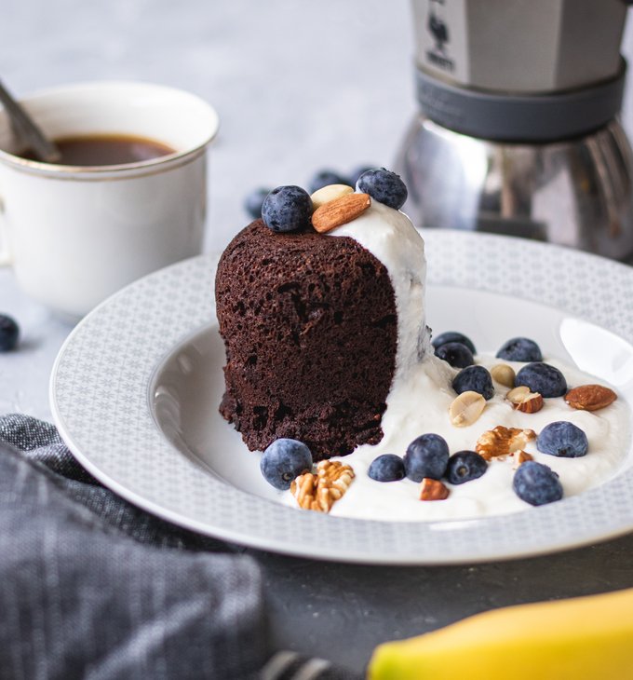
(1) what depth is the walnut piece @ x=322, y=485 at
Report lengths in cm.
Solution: 47.1
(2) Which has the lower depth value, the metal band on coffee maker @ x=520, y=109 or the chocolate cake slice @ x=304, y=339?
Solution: chocolate cake slice
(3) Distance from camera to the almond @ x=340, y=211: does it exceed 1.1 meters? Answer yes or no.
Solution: No
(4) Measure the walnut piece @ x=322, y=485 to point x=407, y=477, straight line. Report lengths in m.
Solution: 0.027
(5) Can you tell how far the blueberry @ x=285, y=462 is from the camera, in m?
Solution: 0.480
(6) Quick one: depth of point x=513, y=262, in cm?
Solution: 57.0
